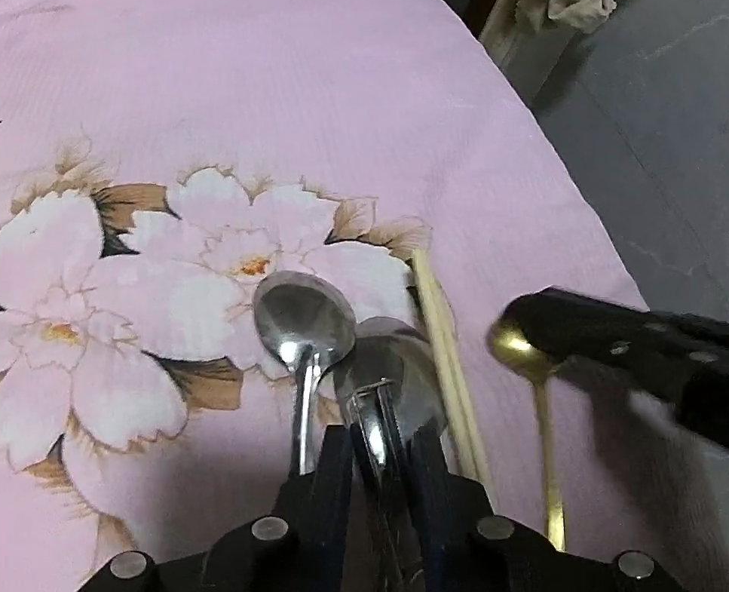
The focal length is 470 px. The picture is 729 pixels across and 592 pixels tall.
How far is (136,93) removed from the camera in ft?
0.625

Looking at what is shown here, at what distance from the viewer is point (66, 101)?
0.177 metres

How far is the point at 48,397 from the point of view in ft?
0.373

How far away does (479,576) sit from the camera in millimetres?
67

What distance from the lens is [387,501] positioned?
0.118m

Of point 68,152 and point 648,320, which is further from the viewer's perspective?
point 68,152

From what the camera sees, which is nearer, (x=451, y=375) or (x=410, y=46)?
(x=451, y=375)

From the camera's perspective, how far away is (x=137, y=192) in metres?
0.160

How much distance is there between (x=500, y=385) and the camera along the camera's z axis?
157 mm

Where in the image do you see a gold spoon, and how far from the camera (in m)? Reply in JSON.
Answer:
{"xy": [545, 399], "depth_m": 0.159}

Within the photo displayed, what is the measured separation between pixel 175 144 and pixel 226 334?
0.093 m

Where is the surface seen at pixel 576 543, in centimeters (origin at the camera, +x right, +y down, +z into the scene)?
(7.1, 8.3, 12.9)

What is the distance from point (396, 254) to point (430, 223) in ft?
0.085

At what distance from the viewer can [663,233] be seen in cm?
61.0

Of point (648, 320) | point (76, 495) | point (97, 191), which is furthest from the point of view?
point (97, 191)

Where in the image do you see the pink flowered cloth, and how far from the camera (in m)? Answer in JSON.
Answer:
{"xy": [205, 53], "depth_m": 0.219}

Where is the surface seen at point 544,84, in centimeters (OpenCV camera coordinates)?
(36.0, -43.5, 82.4)

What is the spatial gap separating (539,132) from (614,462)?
209 millimetres

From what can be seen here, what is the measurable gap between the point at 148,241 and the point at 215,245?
0.025 m
